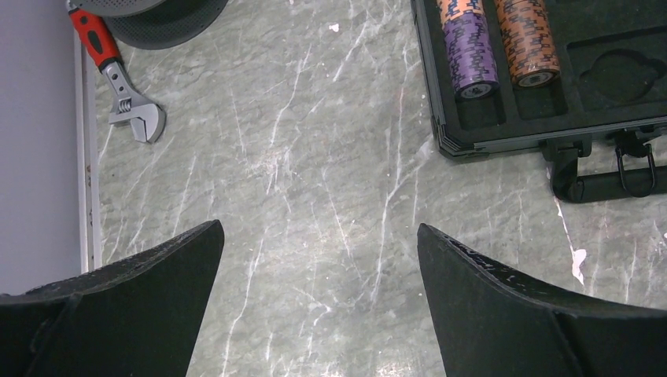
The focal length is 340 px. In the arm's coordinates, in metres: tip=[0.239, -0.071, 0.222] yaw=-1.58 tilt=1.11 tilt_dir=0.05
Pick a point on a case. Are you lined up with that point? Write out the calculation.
Case: at (603, 104)
Going straight down, the gripper lands at: (352, 250)
Offset right in the image ≈ 0.228 m
Offset up in the image ≈ 0.128 m
Image right, in the arm's axes = (cos(yaw), sin(yaw)) = (cos(-1.58), sin(-1.58)) = (-0.009, -1.000)
Image up, in the arm's axes = (-sin(yaw), cos(yaw)) = (1.000, -0.009)
Move = offset right × image right + offset up × image up = 0.228 × (-0.009, -1.000) + 0.128 × (1.000, -0.009) = (0.126, -0.229) m
Target = tip + move = (0.239, -0.071) + (0.126, -0.229) = (0.365, -0.300) m
Length of the move = √(0.126² + (-0.229)²) = 0.261 m
Lined up (within 0.02 m)? 0.261 ≥ 0.02, so no
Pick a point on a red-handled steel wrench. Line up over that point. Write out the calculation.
Red-handled steel wrench: at (135, 109)
Going straight down, the gripper lands at: (352, 250)
Offset right in the image ≈ -0.263 m
Offset up in the image ≈ 0.167 m
Image right, in the arm's axes = (cos(yaw), sin(yaw)) = (cos(-1.58), sin(-1.58)) = (-0.009, -1.000)
Image up, in the arm's axes = (-sin(yaw), cos(yaw)) = (1.000, -0.009)
Move = offset right × image right + offset up × image up = -0.263 × (-0.009, -1.000) + 0.167 × (1.000, -0.009) = (0.169, 0.261) m
Target = tip + move = (0.239, -0.071) + (0.169, 0.261) = (0.408, 0.190) m
Length of the move = √(0.169² + 0.261²) = 0.311 m
Lined up before the move (within 0.02 m)? 0.311 ≥ 0.02, so no
